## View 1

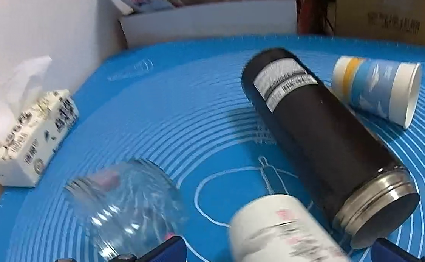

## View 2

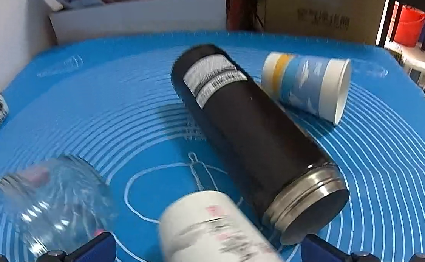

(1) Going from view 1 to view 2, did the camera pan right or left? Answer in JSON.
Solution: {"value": "right"}
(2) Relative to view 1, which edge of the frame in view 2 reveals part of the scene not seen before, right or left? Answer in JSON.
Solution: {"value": "right"}
